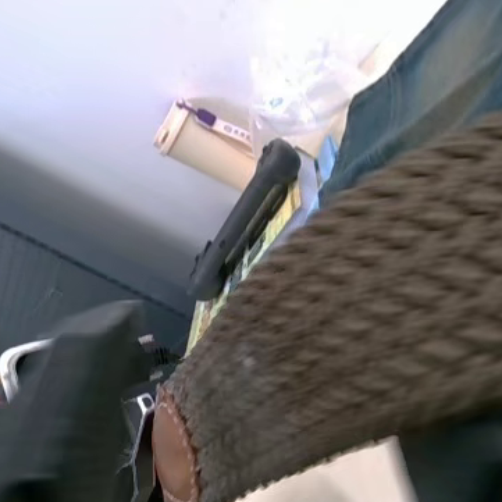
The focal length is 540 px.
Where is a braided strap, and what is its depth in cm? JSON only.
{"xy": [422, 298], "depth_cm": 6.2}
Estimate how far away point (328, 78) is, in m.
0.651
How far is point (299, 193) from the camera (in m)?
0.589
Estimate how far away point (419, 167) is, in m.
0.069
